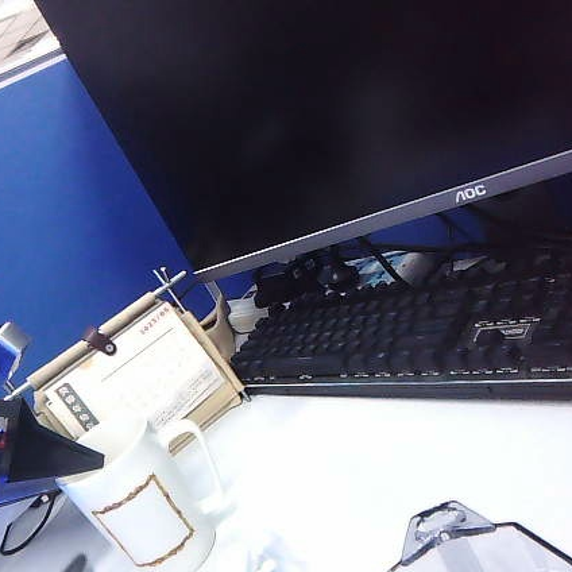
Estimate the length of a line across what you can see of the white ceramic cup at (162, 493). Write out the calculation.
True span ≈ 13.8 cm
Endpoints: (97, 425), (212, 545)
Span in pixels = √((212 − 97)² + (545 − 425)²) = 166 px
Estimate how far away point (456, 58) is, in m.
0.444
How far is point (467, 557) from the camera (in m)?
0.280
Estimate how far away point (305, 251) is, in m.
0.601
